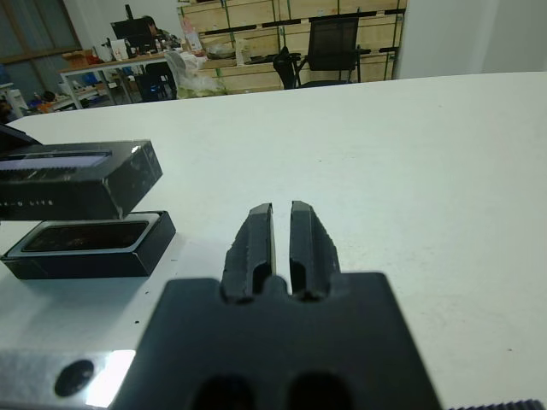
the box seen at 90,246 depth value - 0.170 m
depth to the point at 391,229 - 0.187 m
deeper object, the point at 438,342 vs the point at 369,26 - The point at 369,26
the point at 181,14 depth - 2.717 m
the point at 461,79 camera range - 0.534 m
